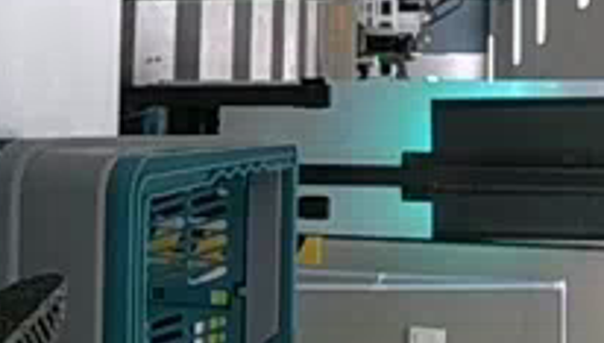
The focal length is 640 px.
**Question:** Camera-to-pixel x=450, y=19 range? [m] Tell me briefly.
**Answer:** About 5.87 metres.

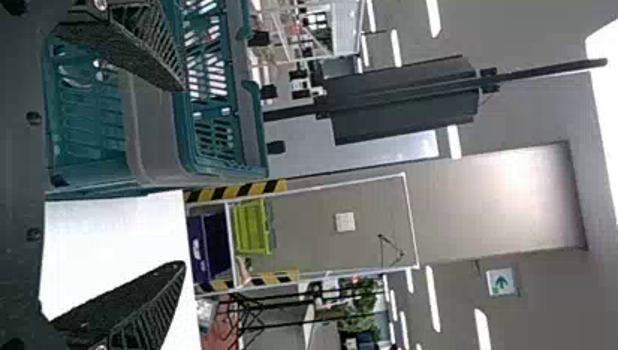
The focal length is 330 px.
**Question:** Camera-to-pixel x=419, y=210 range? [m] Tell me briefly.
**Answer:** About 2.16 metres.

